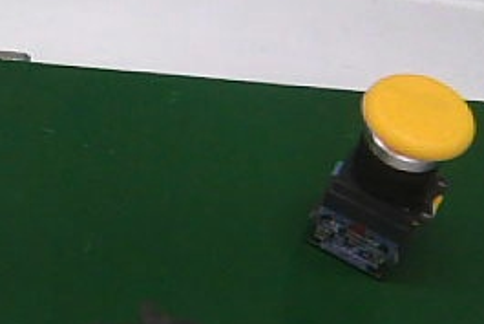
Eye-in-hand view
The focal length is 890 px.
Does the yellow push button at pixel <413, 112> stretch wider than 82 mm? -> No
